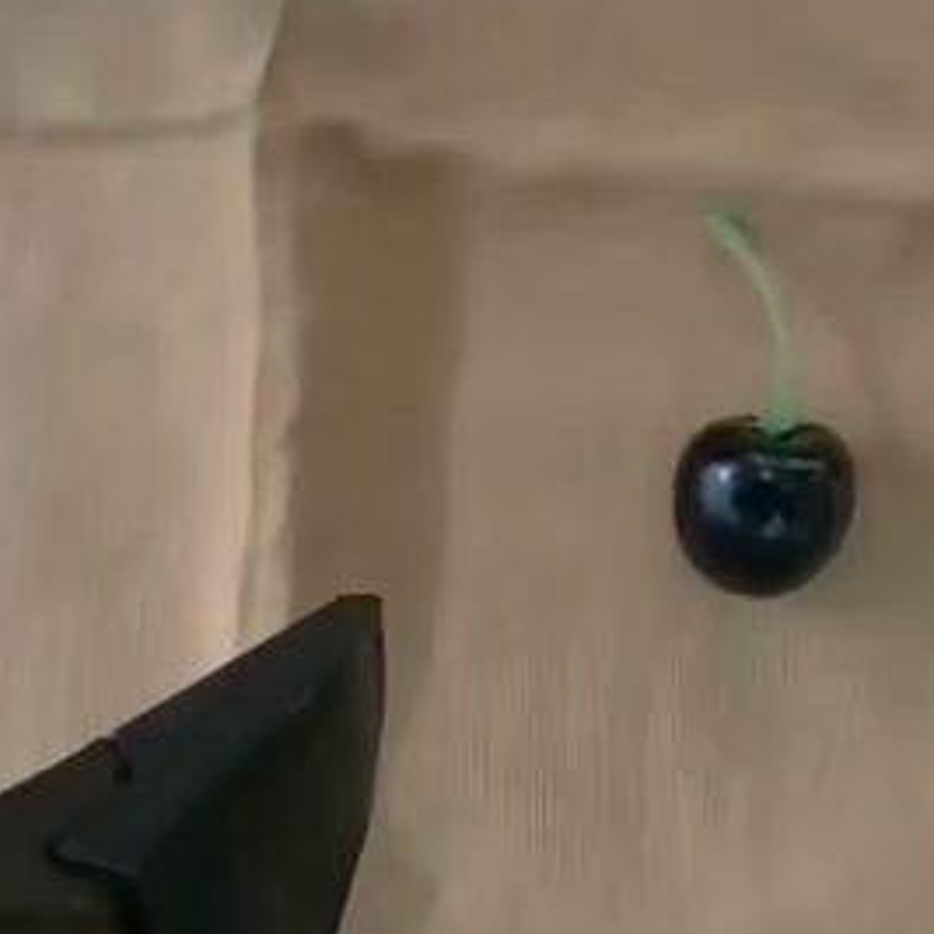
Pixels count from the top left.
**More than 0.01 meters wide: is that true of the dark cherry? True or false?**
true

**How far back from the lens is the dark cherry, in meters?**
0.149 meters

